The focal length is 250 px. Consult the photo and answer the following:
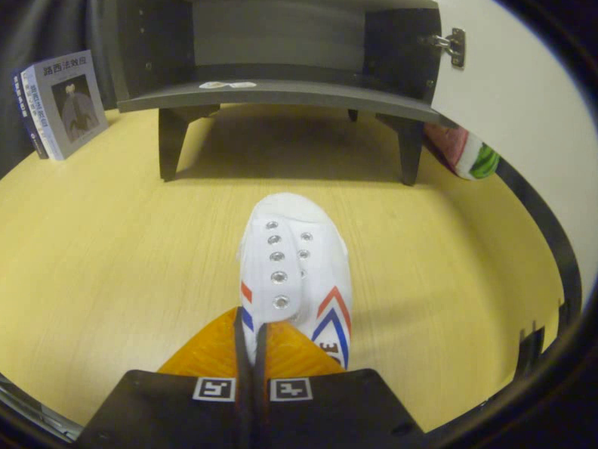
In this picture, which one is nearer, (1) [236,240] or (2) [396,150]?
(1) [236,240]

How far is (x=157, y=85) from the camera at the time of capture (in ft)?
0.673

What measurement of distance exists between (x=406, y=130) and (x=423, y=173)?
106mm

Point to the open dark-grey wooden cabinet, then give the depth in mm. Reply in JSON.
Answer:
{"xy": [278, 93], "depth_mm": 187}

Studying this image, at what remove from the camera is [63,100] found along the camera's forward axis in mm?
224

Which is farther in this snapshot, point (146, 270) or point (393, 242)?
point (393, 242)

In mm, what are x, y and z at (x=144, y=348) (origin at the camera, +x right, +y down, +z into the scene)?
(-115, 116, 143)

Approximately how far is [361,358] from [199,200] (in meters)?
0.234

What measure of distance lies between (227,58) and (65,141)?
364 millimetres

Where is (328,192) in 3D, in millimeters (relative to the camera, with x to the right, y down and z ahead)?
(35, -42, 284)

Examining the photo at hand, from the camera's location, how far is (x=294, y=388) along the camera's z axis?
6.8 centimetres

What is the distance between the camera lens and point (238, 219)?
0.241m

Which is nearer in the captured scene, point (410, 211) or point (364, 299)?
point (364, 299)

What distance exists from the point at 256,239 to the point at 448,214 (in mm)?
272

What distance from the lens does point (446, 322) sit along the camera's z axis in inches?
7.28

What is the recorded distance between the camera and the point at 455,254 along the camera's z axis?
24.5cm

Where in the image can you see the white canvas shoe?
[297,267]

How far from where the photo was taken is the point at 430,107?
0.757 ft

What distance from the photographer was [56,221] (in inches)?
7.64
